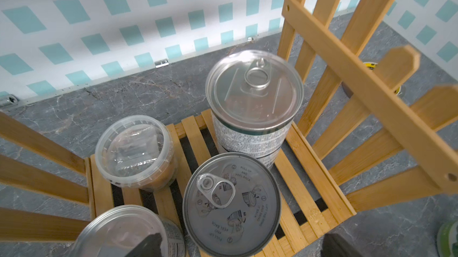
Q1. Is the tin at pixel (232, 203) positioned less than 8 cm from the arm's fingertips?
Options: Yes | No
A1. Yes

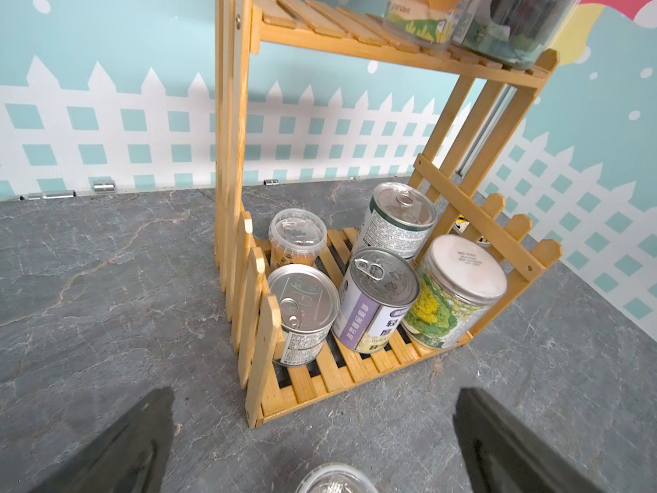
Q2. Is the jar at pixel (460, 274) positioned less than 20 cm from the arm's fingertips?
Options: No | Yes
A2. No

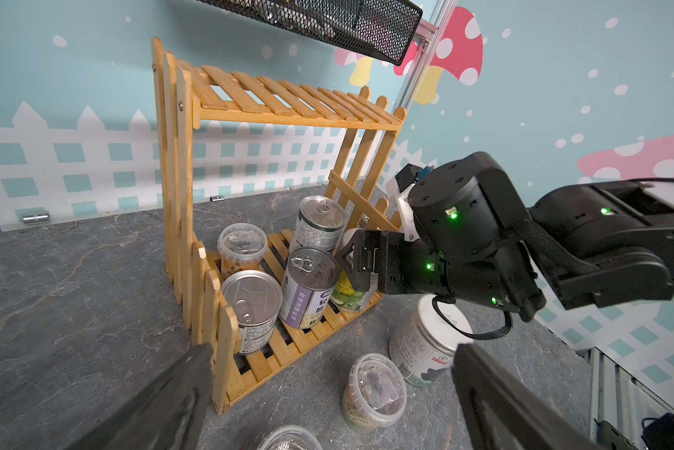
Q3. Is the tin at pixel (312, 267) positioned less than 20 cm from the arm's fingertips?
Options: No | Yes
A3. No

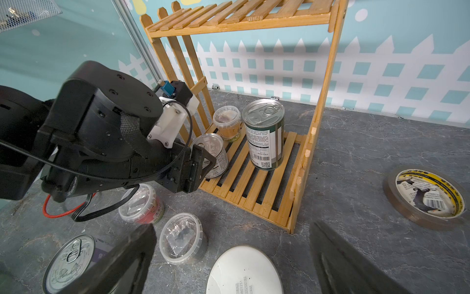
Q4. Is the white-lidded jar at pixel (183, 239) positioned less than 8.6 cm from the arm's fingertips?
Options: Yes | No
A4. No

